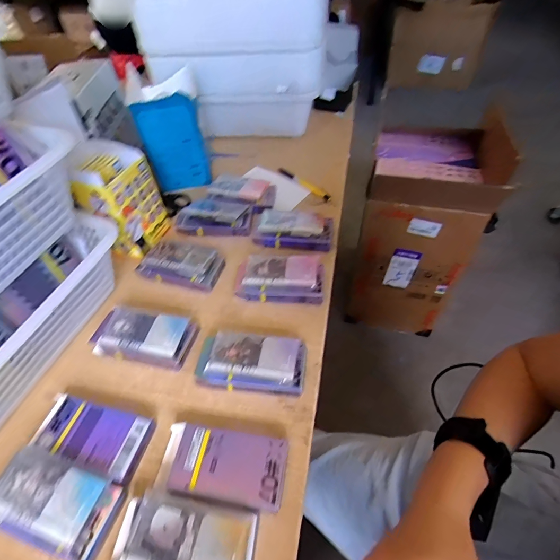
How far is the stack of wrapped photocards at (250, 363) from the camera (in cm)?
41.2
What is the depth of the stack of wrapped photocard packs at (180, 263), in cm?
52.2
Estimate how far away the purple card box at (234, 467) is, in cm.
34.8
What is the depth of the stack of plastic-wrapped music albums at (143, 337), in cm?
44.5
